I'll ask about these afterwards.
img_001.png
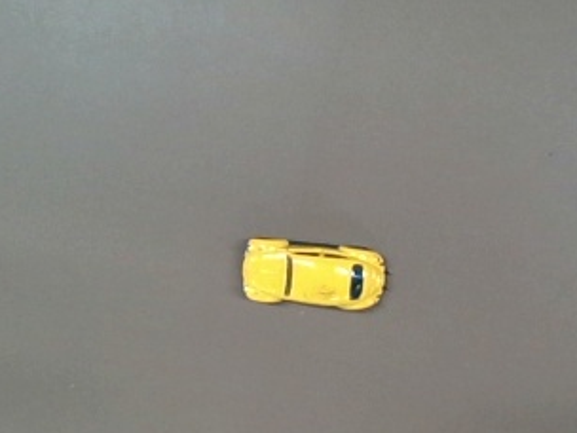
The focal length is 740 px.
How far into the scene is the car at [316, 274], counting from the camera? roughly 53.8 centimeters
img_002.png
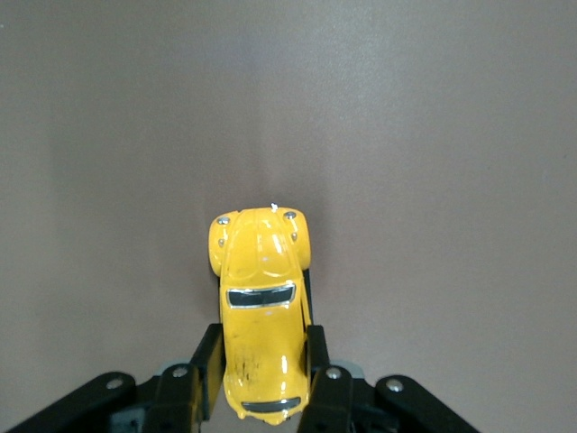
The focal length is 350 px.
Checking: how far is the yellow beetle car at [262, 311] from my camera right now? roughly 14.8 centimeters
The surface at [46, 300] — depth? roughly 18.1 centimeters
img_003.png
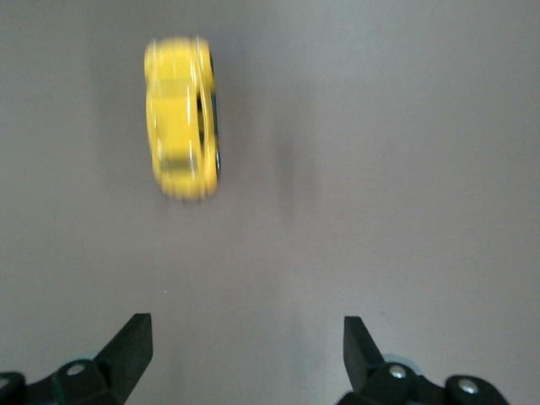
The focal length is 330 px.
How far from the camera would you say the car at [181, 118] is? roughly 19.2 centimeters
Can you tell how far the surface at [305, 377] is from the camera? roughly 25.5 centimeters
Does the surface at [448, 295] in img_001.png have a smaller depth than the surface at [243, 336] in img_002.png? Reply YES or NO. NO
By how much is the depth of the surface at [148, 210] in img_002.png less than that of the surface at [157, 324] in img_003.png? 7.9 centimeters
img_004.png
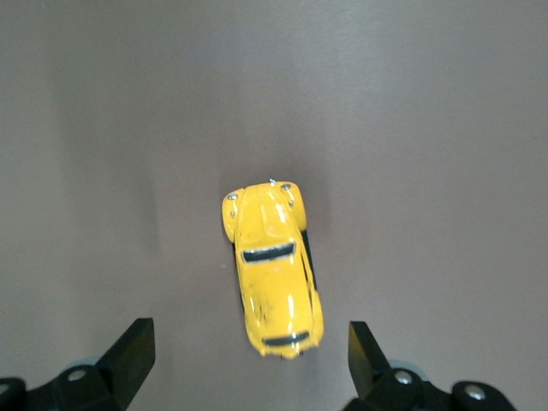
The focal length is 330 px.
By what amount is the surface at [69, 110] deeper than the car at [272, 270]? roughly 3.7 centimeters
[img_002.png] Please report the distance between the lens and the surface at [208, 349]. roughly 13.5 centimeters
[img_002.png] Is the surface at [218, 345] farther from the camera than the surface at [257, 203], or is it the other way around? the surface at [257, 203]
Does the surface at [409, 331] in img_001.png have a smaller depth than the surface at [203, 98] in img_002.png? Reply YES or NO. NO
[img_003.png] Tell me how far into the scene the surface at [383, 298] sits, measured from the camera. roughly 24.8 centimeters
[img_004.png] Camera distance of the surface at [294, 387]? roughly 21.4 centimeters
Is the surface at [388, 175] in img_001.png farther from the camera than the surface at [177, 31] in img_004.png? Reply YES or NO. YES
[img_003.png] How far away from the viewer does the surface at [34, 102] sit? roughly 25.3 centimeters
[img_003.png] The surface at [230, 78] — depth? roughly 24.3 centimeters
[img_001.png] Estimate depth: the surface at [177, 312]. roughly 58.3 centimeters
